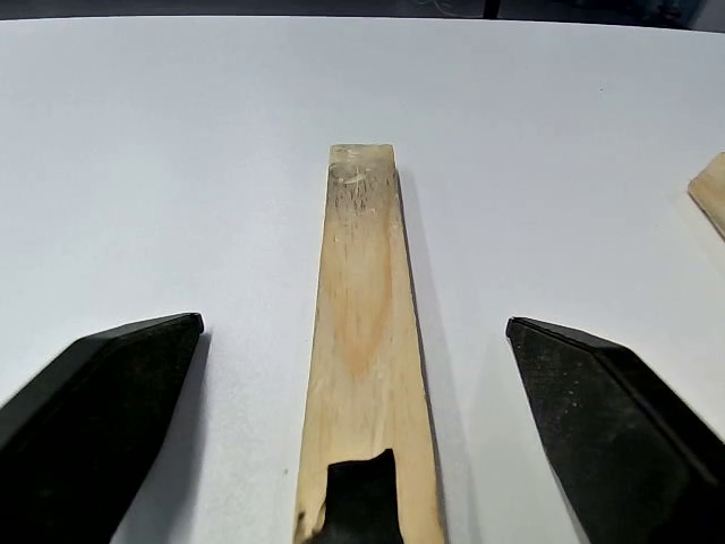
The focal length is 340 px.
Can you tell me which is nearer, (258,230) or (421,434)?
(421,434)

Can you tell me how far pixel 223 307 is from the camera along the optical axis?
4.29 inches

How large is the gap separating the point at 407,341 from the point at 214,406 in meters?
0.055

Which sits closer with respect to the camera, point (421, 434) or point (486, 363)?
point (421, 434)

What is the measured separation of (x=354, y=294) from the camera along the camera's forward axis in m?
0.090

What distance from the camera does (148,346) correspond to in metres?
0.074

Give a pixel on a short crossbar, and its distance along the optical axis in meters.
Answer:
(365, 329), 0.082 meters

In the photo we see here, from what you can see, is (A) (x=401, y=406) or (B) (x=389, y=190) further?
(B) (x=389, y=190)

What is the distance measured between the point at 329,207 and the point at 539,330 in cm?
7.1

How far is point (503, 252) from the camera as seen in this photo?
0.126 m

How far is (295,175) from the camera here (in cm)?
14.5

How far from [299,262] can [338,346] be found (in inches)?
1.86

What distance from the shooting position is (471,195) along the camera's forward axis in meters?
0.142

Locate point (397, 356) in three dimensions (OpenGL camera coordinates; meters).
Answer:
(0.008, -0.013, -0.076)

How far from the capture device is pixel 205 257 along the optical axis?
120mm

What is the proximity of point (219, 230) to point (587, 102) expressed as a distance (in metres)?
0.197

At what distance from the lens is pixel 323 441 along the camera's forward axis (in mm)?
68

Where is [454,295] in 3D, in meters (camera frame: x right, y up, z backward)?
(0.031, 0.000, -0.114)
